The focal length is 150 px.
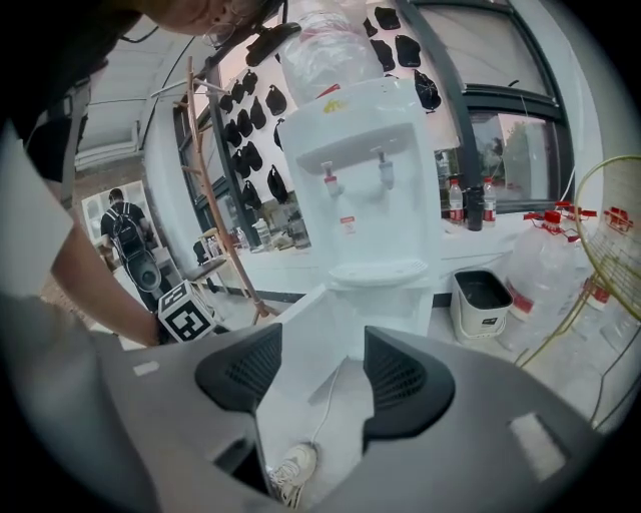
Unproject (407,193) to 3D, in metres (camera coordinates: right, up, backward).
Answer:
(0.172, 0.121, -0.280)

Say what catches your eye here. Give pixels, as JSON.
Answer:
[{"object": "clear inverted bottle", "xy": [321, 45]}, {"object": "white water dispenser", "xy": [366, 171]}, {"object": "thin white cable", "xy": [329, 401]}, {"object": "small white bin", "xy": [481, 304]}]

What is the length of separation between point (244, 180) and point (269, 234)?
61.4cm

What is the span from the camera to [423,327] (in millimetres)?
414

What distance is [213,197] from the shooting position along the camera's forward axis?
0.575 m

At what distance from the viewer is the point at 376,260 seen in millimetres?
367

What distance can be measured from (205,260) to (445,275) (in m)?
2.173

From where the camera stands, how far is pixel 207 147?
1137 millimetres

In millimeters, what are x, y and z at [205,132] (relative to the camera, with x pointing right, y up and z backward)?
(-1220, 1233, -1071)

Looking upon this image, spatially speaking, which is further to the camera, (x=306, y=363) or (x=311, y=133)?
(x=306, y=363)

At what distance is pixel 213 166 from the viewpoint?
1.204 m

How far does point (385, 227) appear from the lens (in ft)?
1.079

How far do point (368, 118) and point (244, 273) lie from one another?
771 millimetres

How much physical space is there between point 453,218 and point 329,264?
0.687 metres

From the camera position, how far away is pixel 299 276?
929mm

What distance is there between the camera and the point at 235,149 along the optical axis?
42.47 inches

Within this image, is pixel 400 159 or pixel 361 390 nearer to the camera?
pixel 400 159

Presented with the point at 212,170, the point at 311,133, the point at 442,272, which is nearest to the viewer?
the point at 311,133
